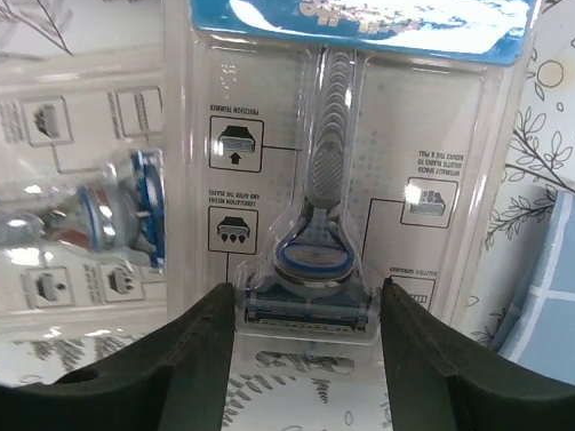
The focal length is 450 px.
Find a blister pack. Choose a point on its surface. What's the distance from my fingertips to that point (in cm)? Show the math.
Where the fingertips would meet: pixel (309, 294), depth ≈ 14.9 cm
Blister pack: pixel (342, 92), depth ≈ 14.0 cm
Forward = object depth − fingertip depth = 14.0 − 14.9 = -0.9 cm
Right of the fingertips ≈ 1.0 cm
Down from the fingertips ≈ -6.4 cm
Straight-line distance = √(forward² + right² + down²) = √((-0.9)² + 1.0² + (-6.4)²) = 6.5 cm
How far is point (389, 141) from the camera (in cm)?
15.3
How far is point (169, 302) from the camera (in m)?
0.172
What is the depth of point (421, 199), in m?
0.160
